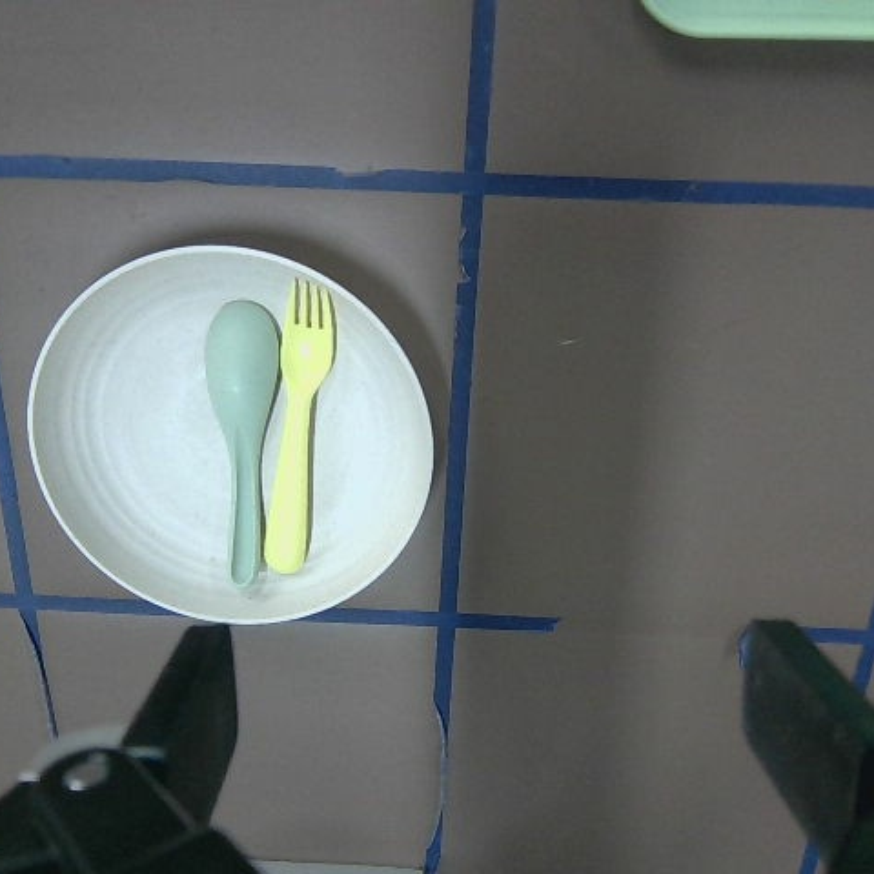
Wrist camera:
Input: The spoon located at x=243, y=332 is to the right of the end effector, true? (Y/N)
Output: N
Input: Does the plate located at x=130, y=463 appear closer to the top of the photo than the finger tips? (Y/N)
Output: Y
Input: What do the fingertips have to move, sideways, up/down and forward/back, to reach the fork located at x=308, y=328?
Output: 7.4cm left, 3.6cm up and 26.3cm forward
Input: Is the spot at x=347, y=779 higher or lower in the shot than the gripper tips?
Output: lower
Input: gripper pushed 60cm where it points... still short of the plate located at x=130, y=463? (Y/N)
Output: N
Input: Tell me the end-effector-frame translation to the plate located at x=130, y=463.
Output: 17.3cm left, 3.6cm down and 28.2cm forward
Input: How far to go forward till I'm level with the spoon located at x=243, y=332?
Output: ~26.3cm
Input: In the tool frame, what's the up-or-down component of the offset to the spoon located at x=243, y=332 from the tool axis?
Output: 3.4cm up
